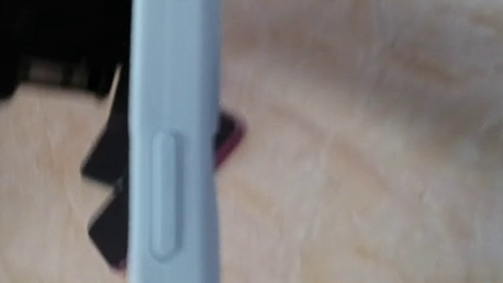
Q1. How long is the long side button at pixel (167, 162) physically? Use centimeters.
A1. 1.7

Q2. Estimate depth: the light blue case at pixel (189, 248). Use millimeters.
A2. 75

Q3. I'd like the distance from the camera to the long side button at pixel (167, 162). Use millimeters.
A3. 75

